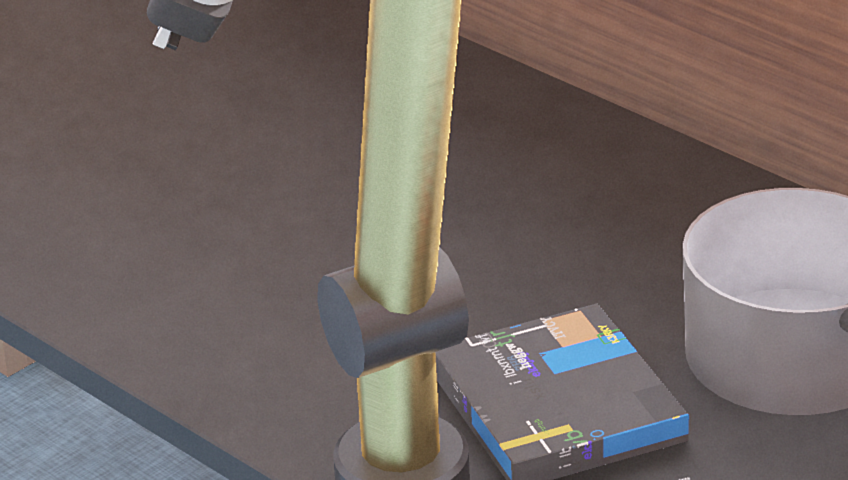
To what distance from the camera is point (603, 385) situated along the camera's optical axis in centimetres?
210.5

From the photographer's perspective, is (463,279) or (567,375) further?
(463,279)

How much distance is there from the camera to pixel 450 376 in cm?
212.5

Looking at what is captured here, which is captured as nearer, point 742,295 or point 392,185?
point 392,185

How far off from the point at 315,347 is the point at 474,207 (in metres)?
0.23

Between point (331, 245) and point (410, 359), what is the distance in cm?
38.0

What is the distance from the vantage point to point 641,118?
8.123 feet

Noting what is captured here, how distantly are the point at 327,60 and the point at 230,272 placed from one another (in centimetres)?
35.1

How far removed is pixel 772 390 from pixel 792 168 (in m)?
0.46

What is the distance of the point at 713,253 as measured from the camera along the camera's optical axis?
219.5cm

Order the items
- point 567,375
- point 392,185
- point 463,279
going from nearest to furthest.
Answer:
point 392,185 → point 567,375 → point 463,279

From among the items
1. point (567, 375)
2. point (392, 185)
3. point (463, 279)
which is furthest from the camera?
point (463, 279)

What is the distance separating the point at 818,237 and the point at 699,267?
0.10m

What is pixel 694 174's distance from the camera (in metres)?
2.40

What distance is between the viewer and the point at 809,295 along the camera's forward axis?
223.0cm

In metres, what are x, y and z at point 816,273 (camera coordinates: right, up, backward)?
(0.310, -0.026, -2.227)

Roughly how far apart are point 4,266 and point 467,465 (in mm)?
495

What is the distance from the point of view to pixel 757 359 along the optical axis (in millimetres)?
2087

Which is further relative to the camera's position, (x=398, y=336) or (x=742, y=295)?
(x=742, y=295)

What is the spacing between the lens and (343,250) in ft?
7.61

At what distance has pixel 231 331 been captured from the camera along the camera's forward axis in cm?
222.9

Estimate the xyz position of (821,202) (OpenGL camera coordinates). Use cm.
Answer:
(30.9, 2.9, -219.2)

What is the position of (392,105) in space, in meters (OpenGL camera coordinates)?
(-0.020, 0.086, -1.801)
